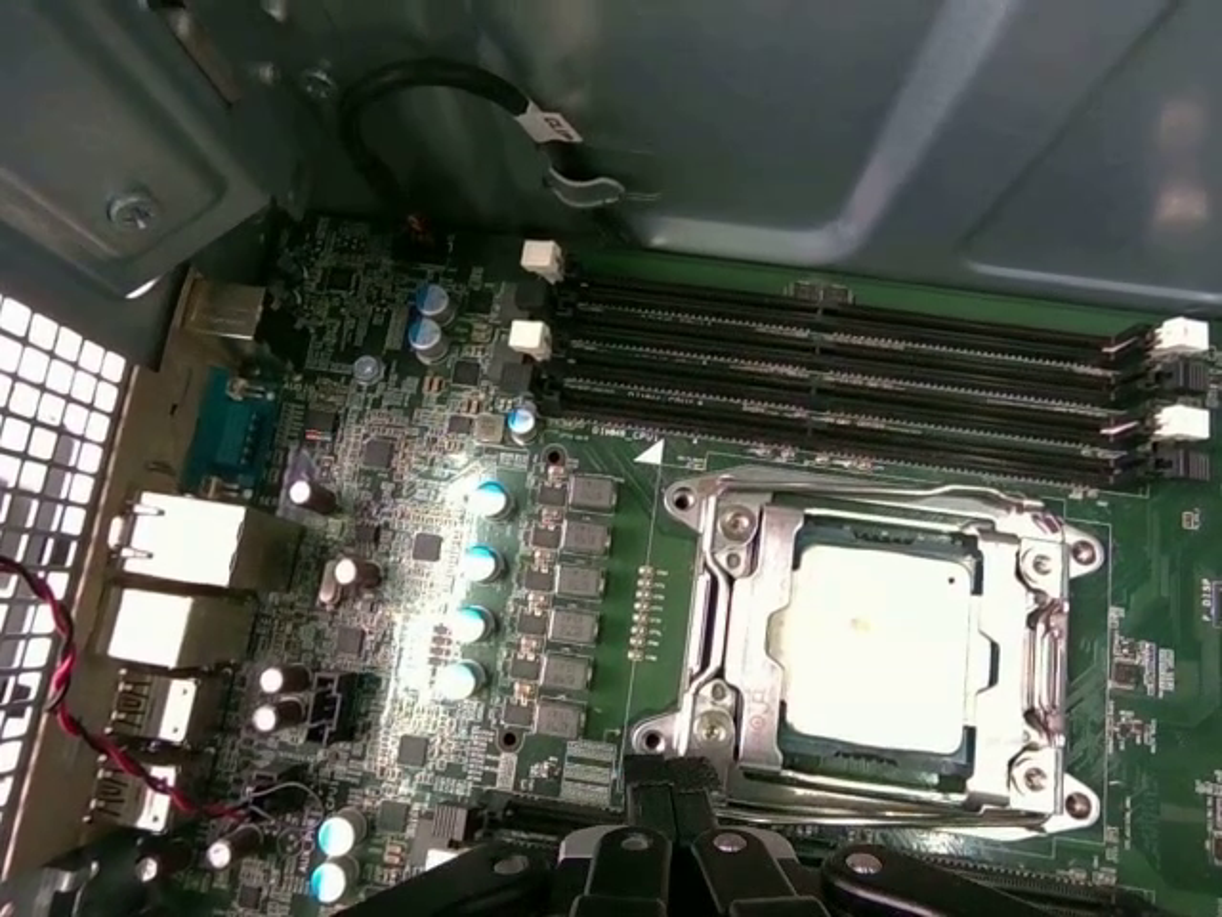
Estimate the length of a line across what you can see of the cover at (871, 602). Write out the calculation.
True size ≈ 7.7 cm
Endpoints: (861, 825), (877, 481)
Size in pixels = √((877 - 861)² + (825 - 481)²) = 344 px
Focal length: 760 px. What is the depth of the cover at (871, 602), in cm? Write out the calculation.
Depth = focal length × true size / size in pixels = 760 × 7.7 / 344 = 17.0 cm
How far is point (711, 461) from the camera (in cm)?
18.2
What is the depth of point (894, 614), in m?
0.166
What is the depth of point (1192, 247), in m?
0.162
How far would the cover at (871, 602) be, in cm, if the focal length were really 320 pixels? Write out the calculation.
Depth = focal length × true size / size in pixels = 320 × 7.7 / 344 = 7.2 cm
